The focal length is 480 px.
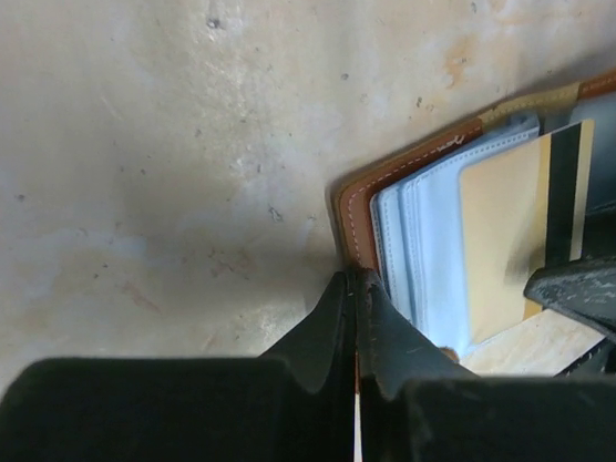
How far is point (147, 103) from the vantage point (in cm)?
10.2

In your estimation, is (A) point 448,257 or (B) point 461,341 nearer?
(A) point 448,257

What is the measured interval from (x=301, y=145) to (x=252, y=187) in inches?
0.66

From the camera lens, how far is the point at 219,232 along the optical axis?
124 millimetres

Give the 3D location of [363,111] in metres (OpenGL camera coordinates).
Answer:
(0.016, 0.033, -0.130)

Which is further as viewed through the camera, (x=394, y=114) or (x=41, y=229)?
(x=394, y=114)

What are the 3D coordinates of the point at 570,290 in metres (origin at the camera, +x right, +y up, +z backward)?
(0.096, -0.022, -0.167)

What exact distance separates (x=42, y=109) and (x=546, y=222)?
0.16 meters

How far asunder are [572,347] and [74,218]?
290 mm

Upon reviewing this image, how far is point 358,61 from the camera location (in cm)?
12.3

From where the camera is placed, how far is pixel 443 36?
0.13m

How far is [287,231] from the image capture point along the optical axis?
13.4 cm

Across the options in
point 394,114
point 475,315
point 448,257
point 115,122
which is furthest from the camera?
point 475,315

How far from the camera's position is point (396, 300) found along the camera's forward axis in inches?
6.18

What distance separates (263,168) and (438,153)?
0.06 m

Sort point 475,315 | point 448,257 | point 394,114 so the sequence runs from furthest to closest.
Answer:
1. point 475,315
2. point 448,257
3. point 394,114

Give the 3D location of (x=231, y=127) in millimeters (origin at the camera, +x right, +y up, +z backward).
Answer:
(-18, 24, -113)

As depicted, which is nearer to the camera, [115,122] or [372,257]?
[115,122]

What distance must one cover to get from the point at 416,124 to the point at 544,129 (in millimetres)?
47

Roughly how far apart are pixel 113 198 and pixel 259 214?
3.6 centimetres

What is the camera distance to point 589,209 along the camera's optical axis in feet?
0.58

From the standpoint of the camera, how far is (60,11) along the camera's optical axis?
0.09m

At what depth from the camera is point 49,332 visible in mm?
113
